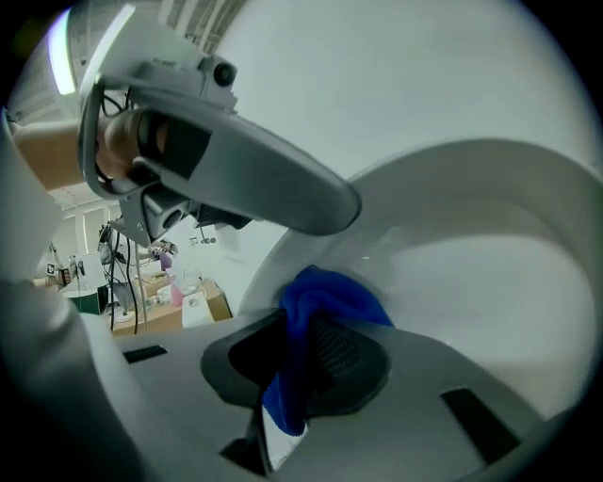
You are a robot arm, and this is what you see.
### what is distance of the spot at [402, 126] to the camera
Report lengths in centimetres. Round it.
9 cm

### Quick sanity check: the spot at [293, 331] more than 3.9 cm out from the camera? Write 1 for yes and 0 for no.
1

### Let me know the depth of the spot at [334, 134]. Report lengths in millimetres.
144 mm

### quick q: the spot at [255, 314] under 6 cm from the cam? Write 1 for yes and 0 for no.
0

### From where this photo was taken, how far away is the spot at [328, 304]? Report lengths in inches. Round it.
4 in

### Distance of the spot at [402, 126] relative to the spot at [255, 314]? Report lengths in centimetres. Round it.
20 cm

